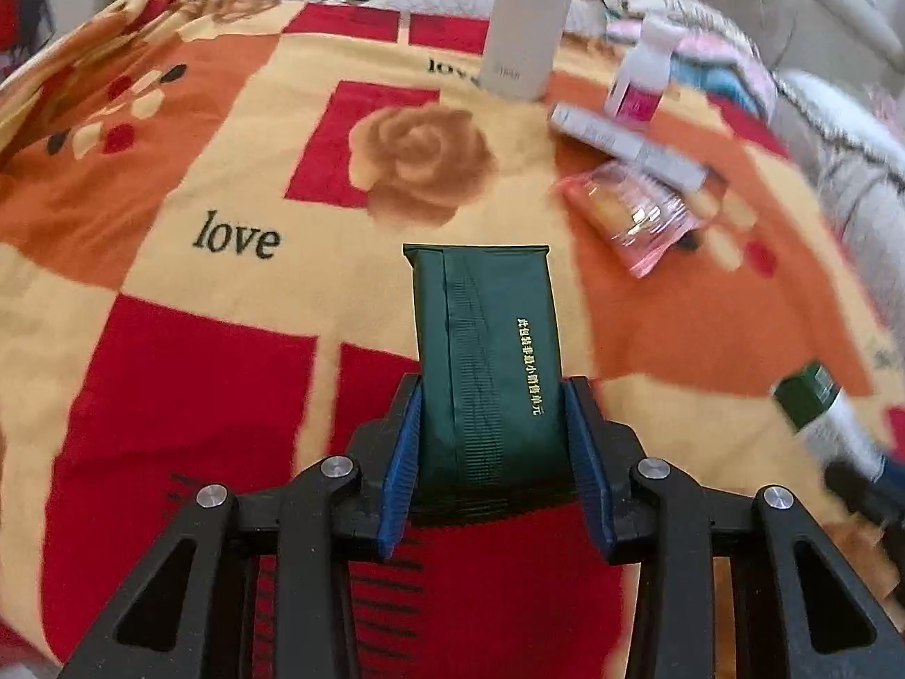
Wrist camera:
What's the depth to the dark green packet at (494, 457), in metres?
0.107 metres

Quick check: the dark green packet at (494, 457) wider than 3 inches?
no

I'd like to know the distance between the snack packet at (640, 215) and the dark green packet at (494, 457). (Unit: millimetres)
190 millimetres

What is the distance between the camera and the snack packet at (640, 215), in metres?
0.250 metres

